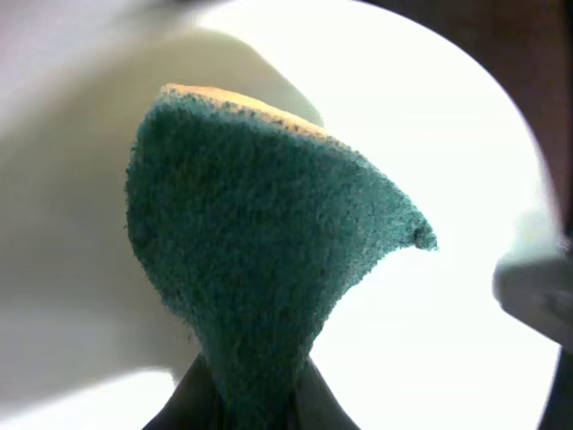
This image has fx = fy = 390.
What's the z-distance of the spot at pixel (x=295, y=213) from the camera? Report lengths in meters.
0.068 m from the camera.
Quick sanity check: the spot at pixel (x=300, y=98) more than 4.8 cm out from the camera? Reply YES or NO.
YES
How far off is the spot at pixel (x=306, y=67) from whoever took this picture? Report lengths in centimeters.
Roughly 10.3 cm from the viewpoint.
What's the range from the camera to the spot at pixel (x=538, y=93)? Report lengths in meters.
The spot at pixel (x=538, y=93) sits about 0.161 m away.
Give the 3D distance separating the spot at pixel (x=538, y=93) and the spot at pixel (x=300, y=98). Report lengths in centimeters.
That's roughly 11.1 cm.
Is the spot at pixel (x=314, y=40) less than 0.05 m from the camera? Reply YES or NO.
NO
